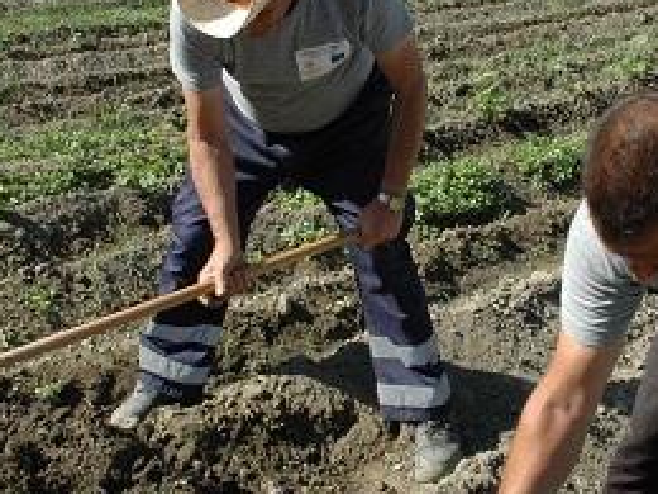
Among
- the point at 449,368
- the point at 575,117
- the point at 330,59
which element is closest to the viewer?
the point at 330,59

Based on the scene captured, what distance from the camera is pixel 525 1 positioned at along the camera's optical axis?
14626 mm

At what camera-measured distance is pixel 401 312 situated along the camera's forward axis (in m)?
4.66

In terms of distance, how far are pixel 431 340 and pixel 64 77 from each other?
19.7 feet

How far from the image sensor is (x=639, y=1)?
14.6m

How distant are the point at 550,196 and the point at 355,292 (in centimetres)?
189

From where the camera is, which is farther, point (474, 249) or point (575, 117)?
point (575, 117)

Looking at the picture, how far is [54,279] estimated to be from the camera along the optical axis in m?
6.10

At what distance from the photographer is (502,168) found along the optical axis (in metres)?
7.60

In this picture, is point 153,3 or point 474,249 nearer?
point 474,249

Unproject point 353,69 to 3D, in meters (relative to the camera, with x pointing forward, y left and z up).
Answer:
(4.45, -0.08, 0.55)

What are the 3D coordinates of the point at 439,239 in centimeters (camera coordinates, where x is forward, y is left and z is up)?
(661, -52, 4)

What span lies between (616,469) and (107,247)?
3615 millimetres

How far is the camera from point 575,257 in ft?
8.96

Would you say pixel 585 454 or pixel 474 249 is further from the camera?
pixel 474 249

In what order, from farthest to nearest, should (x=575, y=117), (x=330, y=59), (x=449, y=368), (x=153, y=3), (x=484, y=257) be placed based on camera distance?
(x=153, y=3) > (x=575, y=117) > (x=484, y=257) > (x=449, y=368) > (x=330, y=59)

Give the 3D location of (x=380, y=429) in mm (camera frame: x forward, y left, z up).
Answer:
(4999, -184, -643)

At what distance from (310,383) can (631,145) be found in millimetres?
3001

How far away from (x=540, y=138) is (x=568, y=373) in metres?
5.97

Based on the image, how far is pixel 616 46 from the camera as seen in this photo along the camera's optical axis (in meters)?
11.7

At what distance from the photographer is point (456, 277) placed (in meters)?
6.37

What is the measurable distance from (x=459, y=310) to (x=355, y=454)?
113cm

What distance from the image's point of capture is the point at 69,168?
7.28 metres
